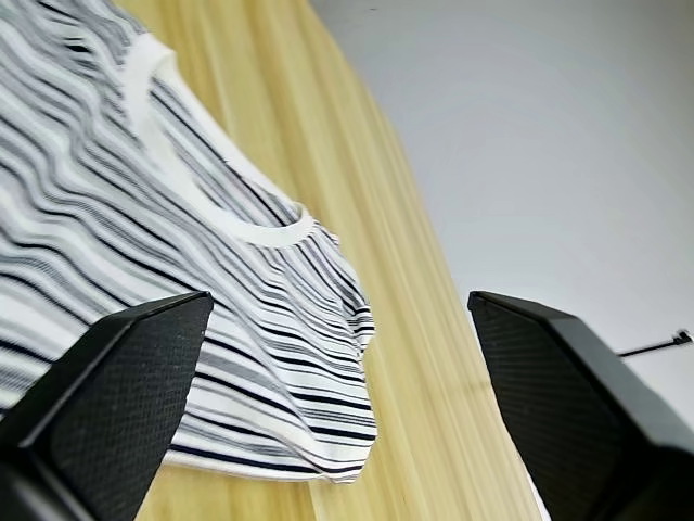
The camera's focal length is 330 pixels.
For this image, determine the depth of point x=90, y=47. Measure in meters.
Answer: 0.175 meters
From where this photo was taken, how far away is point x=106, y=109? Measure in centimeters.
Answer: 17.1 centimeters
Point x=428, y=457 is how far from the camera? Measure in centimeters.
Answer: 35.2 centimeters
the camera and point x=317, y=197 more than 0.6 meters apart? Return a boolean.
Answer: False
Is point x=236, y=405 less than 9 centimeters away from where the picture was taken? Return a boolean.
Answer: False
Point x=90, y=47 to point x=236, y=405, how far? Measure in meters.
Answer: 0.207 meters
